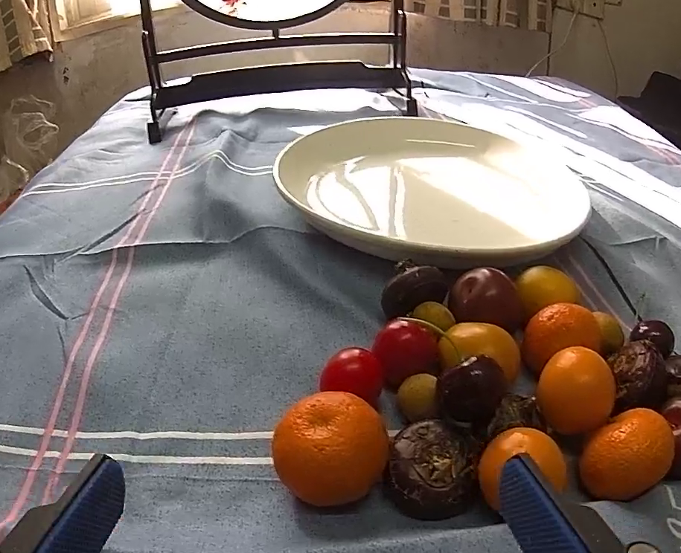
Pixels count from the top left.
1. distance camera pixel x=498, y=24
42.5 inches
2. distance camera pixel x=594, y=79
50.1 inches
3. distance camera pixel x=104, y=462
3.7 inches
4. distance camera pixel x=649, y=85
45.0 inches
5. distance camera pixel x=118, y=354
9.2 inches
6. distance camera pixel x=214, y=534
5.9 inches
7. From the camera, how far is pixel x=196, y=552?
5.3 inches
